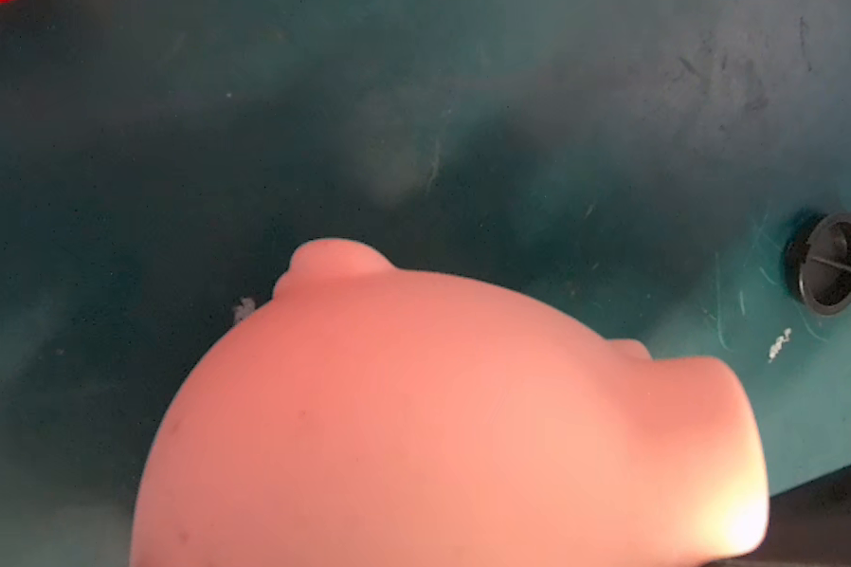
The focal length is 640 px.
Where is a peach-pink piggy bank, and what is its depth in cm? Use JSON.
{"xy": [443, 491], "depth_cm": 7.9}
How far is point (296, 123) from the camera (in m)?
0.15
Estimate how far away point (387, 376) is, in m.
0.09
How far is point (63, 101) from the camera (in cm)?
13.1
